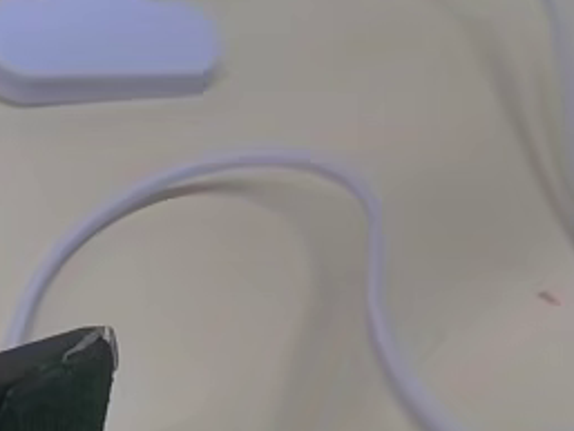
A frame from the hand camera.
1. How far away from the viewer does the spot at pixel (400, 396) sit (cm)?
21.7
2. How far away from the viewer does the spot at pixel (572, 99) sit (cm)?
34.8
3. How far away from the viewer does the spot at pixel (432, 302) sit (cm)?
24.5
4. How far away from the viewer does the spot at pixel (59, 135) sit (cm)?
24.9
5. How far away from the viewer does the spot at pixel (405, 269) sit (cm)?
25.1
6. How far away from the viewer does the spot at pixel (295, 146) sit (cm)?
27.8
